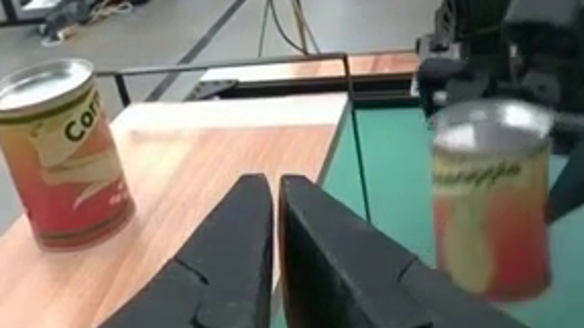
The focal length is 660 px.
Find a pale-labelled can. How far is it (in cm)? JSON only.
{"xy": [489, 131], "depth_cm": 37.0}
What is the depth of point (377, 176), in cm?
65.5
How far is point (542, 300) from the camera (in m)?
0.470
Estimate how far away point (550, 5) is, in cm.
40.8
